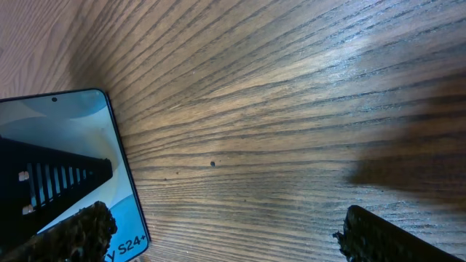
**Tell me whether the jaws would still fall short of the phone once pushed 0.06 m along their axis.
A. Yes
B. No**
A.

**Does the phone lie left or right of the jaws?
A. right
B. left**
B.

